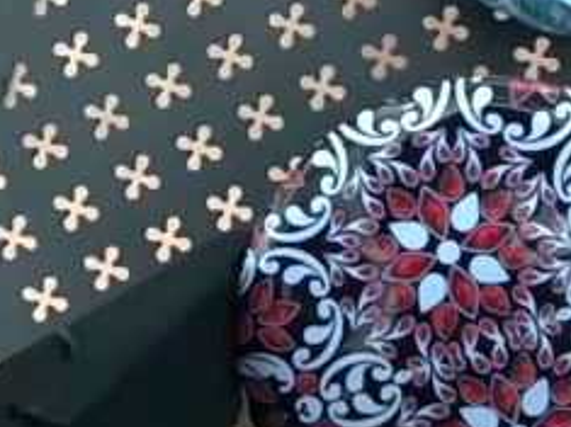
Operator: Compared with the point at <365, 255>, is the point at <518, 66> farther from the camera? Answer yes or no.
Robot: Yes.
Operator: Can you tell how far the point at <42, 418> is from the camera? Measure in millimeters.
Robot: 64
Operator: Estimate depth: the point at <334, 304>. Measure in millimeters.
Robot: 93
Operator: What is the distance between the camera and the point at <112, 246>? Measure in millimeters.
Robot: 139
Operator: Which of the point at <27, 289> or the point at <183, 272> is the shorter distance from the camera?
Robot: point at <183, 272>
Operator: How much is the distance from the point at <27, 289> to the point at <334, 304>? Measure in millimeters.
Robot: 69
